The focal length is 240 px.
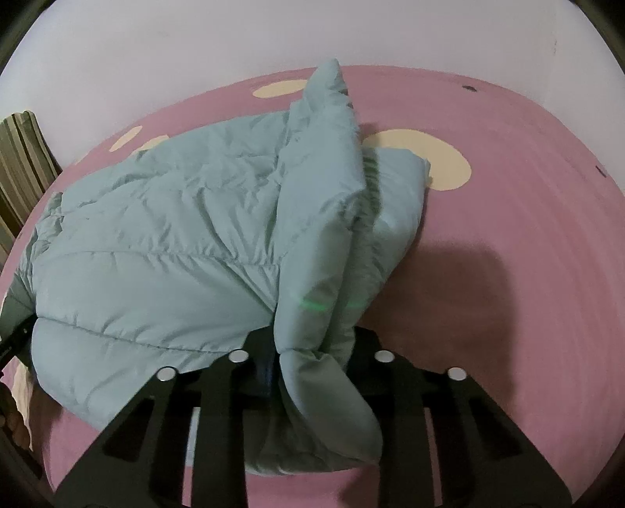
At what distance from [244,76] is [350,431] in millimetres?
641

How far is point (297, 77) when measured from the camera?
0.39m

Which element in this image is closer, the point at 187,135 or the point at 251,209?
the point at 251,209

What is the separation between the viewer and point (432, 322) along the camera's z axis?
4.67 inches

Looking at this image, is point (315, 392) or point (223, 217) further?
point (223, 217)

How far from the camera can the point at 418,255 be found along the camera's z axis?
0.14m

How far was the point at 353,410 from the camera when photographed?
0.210ft

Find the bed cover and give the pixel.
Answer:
[508,235]

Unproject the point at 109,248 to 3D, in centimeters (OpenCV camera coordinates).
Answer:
(-17.4, -0.8, 15.6)

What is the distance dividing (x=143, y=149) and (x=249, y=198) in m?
0.33

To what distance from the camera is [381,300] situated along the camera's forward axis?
0.430 feet

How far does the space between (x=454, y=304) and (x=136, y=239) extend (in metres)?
0.23

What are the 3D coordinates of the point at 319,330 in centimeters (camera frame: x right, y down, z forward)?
(0.3, 2.7, 8.6)

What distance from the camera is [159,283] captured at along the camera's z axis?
0.14 m

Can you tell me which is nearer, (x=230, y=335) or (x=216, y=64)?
(x=230, y=335)

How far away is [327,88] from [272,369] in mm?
177

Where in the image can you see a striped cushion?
[20,164]

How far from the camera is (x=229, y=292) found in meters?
0.13

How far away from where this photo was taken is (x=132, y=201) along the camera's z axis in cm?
18.0
